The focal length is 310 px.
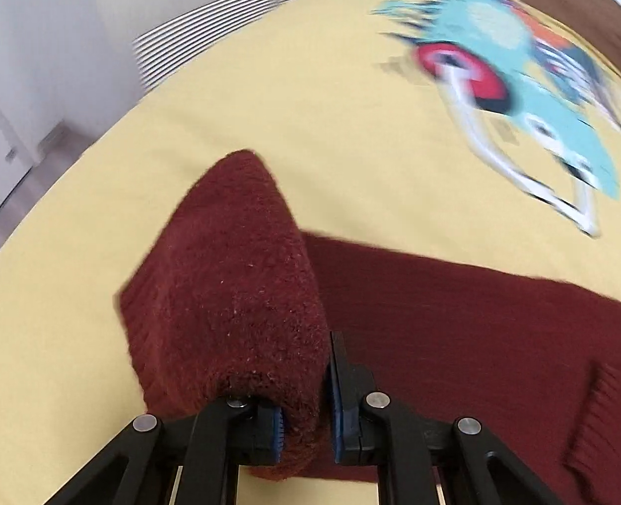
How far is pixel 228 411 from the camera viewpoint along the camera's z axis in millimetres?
72

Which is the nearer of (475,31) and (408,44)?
(408,44)

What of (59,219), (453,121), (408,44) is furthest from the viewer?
(408,44)

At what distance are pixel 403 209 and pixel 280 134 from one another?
14.7 cm

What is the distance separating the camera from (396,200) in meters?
0.276

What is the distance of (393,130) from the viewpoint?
0.321 m

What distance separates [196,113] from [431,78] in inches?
13.53

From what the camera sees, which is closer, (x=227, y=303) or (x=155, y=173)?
(x=227, y=303)

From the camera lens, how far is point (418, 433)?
62mm

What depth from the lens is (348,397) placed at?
0.081 meters

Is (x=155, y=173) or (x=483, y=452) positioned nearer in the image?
(x=483, y=452)

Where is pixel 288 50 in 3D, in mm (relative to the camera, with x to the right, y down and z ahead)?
(-33, -310, 395)

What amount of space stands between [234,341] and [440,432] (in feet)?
0.226

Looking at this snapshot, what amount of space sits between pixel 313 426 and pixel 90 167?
348mm

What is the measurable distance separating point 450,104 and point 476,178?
139 mm

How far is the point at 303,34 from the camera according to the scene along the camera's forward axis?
0.428m

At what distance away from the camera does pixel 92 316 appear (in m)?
0.203

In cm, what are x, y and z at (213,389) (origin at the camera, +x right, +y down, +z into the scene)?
(-3.1, 4.3, 8.7)

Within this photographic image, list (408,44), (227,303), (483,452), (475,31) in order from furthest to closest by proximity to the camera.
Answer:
(475,31) → (408,44) → (227,303) → (483,452)

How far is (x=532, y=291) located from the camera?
24.6 cm

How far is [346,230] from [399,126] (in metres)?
0.162

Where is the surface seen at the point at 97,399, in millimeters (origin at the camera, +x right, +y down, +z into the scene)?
(-166, 113, 174)

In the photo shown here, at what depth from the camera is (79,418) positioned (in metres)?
0.164
